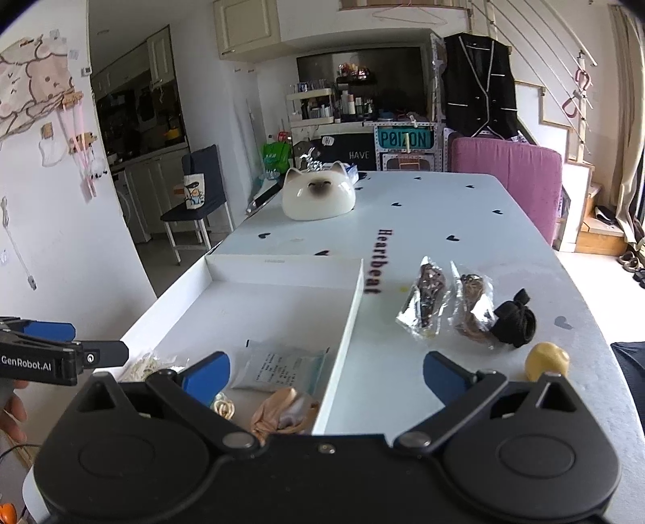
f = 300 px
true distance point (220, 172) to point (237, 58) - 0.91 meters
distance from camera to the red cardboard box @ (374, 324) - not in this picture
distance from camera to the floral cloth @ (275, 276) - no floral cloth in this image
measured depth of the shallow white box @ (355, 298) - 0.35 meters
